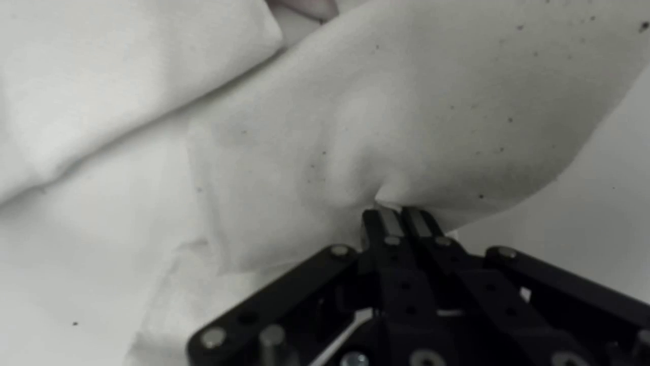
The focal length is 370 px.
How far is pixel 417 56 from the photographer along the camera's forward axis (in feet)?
0.457

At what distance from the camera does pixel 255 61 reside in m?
0.151

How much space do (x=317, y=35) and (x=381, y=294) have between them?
0.097 m

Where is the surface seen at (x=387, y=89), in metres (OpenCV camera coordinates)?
(0.025, -0.036, 0.146)

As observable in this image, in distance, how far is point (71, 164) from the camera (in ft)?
0.496

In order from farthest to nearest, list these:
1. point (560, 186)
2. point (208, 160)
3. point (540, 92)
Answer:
point (560, 186), point (208, 160), point (540, 92)

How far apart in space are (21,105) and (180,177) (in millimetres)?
61

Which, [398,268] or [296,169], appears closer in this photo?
[398,268]

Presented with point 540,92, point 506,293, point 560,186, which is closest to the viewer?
point 506,293

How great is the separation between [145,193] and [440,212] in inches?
4.98

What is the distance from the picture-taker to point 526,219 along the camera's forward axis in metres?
0.191

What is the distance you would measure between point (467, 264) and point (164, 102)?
0.127 metres

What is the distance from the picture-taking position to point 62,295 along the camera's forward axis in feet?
0.540

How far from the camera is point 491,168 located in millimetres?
146

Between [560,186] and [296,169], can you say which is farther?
[560,186]

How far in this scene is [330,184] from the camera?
16.3 cm

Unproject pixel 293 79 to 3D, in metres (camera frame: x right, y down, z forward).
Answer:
(-0.012, -0.040, 0.145)

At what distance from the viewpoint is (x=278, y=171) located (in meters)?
0.163

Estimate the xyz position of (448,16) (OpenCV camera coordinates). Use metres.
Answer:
(0.044, -0.059, 0.132)

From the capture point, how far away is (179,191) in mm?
166

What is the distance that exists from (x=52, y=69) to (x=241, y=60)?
68 mm

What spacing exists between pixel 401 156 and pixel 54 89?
0.134 metres

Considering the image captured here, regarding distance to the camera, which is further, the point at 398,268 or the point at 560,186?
the point at 560,186
